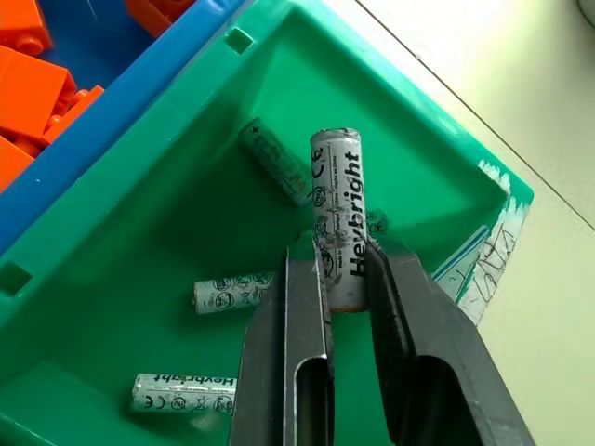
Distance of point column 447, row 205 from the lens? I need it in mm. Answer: 157 mm
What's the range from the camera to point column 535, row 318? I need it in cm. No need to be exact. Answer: 23 cm
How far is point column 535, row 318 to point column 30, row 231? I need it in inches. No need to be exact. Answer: 10 in
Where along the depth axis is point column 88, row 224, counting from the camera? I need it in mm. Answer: 88 mm
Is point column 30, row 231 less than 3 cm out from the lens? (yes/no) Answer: No
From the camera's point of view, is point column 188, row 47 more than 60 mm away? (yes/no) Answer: Yes
